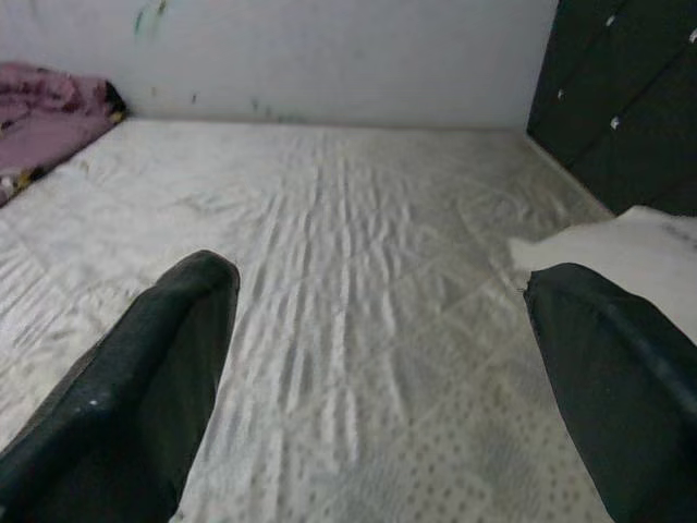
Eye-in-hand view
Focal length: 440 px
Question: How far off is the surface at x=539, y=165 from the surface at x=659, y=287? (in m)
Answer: 0.753 m

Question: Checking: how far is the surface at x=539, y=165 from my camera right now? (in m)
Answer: 1.185 m

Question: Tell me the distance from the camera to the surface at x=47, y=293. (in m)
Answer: 0.675 m

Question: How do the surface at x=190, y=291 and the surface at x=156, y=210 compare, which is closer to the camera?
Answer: The surface at x=190, y=291

